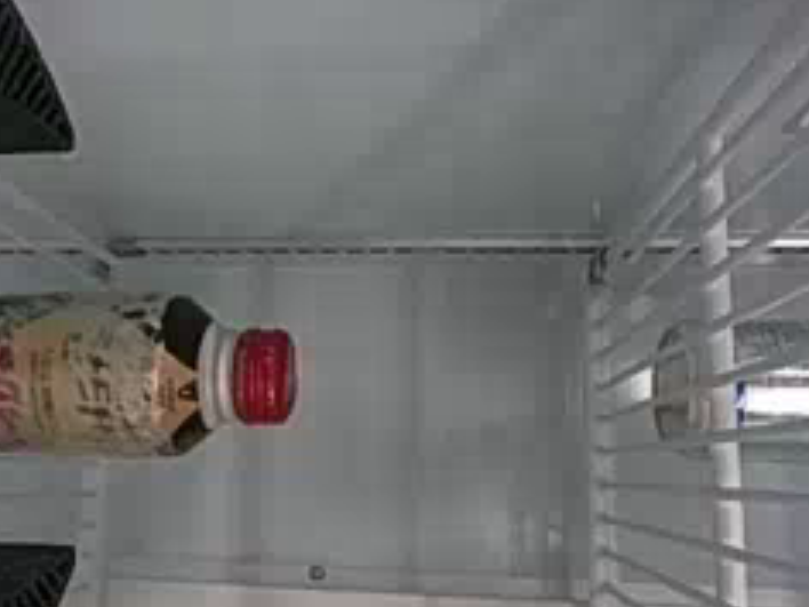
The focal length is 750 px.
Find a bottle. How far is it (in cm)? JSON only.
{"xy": [107, 375], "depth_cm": 27.0}
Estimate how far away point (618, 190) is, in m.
0.332
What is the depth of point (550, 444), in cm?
42.3
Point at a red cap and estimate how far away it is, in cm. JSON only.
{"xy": [265, 358], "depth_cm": 28.0}
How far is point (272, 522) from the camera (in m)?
0.433
